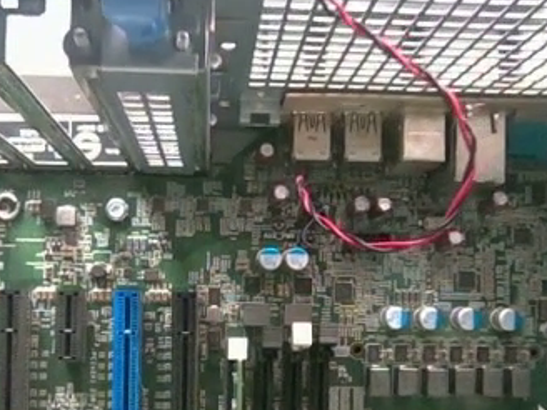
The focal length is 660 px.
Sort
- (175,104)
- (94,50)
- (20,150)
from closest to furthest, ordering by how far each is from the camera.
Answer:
(94,50) → (175,104) → (20,150)

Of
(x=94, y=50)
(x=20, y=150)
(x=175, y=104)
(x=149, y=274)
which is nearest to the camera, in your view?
(x=94, y=50)

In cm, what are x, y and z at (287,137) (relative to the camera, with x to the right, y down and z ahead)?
(0.5, -2.4, 24.4)

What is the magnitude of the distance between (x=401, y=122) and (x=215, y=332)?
9.7 cm

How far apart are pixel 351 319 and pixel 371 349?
0.043 ft

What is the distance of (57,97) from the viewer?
0.160 meters

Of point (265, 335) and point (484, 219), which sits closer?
point (265, 335)

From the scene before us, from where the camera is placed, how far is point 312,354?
0.233 meters

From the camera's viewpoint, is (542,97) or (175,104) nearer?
(175,104)

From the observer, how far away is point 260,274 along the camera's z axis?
24.0 centimetres

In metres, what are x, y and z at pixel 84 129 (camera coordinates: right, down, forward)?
(-0.054, -0.022, 0.189)

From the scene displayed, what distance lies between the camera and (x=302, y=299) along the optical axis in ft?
0.790

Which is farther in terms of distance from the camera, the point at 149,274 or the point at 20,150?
the point at 149,274

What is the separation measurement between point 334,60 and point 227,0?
0.049m

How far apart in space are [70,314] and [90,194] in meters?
0.045

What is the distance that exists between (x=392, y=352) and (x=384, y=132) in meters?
0.080

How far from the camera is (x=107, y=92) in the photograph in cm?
14.8

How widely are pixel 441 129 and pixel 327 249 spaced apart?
0.057 metres

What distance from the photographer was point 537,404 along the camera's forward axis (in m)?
0.243

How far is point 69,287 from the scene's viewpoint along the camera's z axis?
233 mm

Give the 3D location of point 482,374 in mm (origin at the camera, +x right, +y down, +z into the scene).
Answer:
(76, 62, 239)

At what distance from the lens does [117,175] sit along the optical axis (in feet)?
0.791

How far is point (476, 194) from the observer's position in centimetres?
25.2
